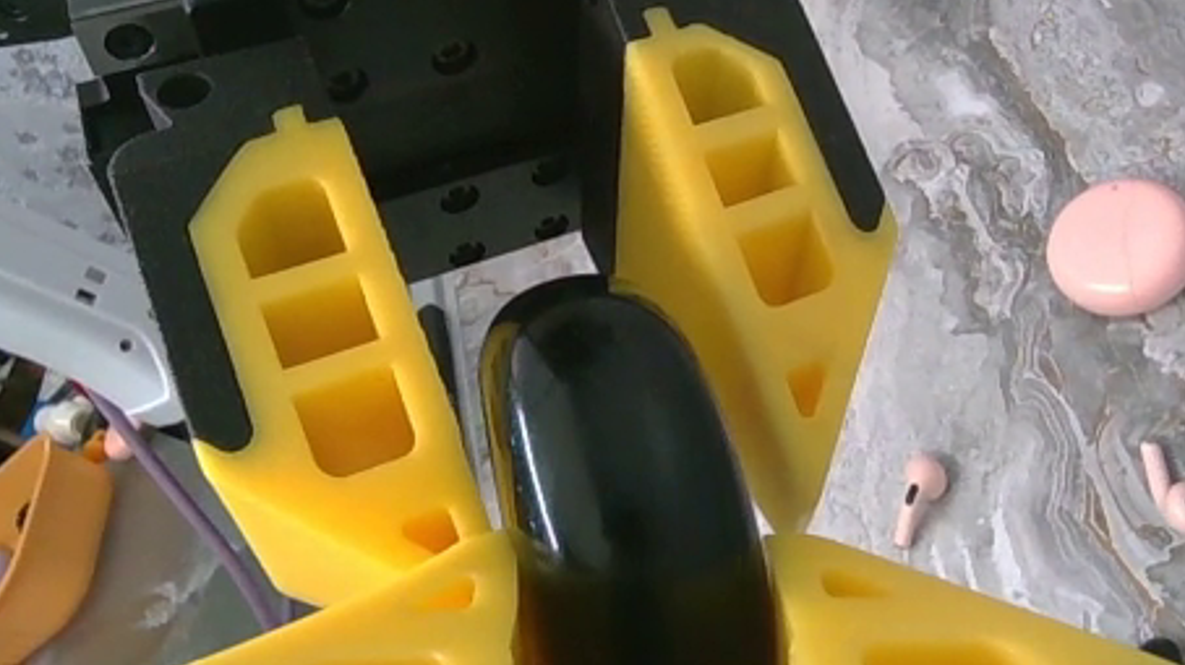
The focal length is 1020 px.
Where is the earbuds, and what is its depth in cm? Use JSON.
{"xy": [922, 488], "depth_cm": 35.5}
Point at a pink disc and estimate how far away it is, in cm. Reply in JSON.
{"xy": [1126, 243], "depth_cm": 34.0}
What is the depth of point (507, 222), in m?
0.168
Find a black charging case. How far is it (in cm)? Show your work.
Pixel: (632, 543)
Opposite edges: (521, 554), (756, 519)
Size in pixels = sqrt((756 - 521)^2 + (554 - 519)^2) = 238 px
Actual size ≈ 1.9 cm
Distance = focal length * actual size / size in pixels = 1020 * 1.9 / 238 = 8.1 cm
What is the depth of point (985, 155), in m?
0.422
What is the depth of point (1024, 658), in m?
0.068
